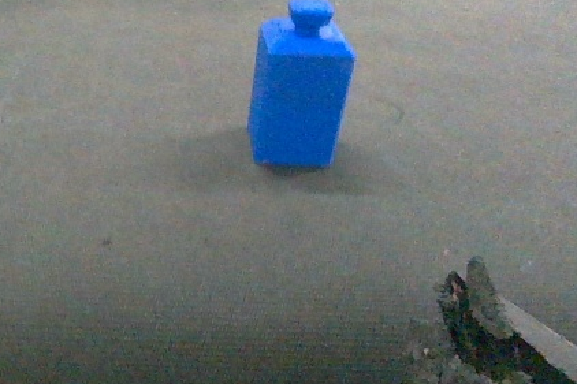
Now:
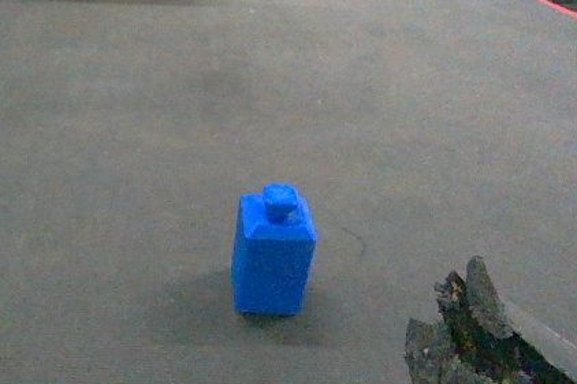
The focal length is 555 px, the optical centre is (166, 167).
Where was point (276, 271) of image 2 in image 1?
[305, 101]
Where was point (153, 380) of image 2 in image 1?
[157, 221]
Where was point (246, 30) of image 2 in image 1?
out of view
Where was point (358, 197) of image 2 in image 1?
[388, 74]
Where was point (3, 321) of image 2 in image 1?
out of view
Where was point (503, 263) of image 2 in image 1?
[563, 127]
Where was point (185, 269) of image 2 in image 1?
[193, 126]
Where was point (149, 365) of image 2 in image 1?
[152, 207]
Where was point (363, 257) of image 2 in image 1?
[399, 120]
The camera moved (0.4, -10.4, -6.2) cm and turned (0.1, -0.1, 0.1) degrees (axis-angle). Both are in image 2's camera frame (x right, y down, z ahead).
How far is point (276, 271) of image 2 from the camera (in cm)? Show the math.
In image 1: (305, 101)
Lens distortion: small
Corrected for the turn = (305, 101) rotated by (-0.1, 0.1, -0.1) degrees = (306, 102)
Parallax in y = 102 - 271 = -169 px
Pixels from centre = 102 - 167 = -65 px
Depth = (focal length * move down - pixels from centre * move ahead) / parallax = (555 * (-10.4) - (-65) * (-6.2)) / (-169) = (-5772 - 403) / (-169) = -6175 / (-169) = 36.5 cm
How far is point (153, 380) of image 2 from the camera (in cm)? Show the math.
In image 1: (157, 221)
Lens distortion: small
Corrected for the turn = (157, 221) rotated by (-0.1, 0.1, -0.1) degrees = (158, 222)
Parallax in y = 222 - 380 = -158 px
Pixels from centre = 222 - 167 = 55 px
Depth = (focal length * move down - pixels from centre * move ahead) / parallax = (555 * (-10.4) - 55 * (-6.2)) / (-158) = (-5772 - (-341)) / (-158) = -5431 / (-158) = 34.4 cm
